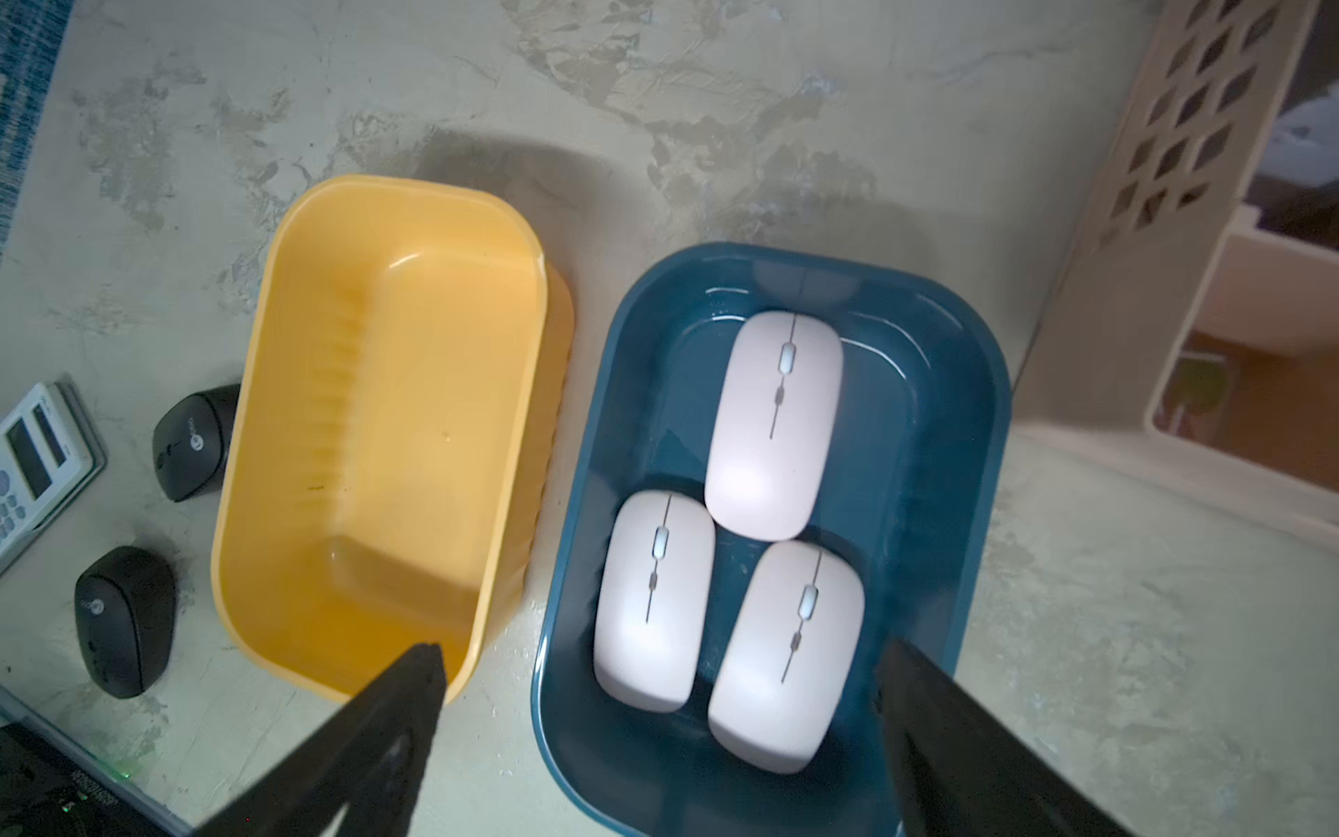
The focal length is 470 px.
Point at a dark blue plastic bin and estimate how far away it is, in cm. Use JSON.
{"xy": [644, 768], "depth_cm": 23.7}
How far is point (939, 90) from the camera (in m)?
0.25
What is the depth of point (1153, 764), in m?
0.22
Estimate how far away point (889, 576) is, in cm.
23.8
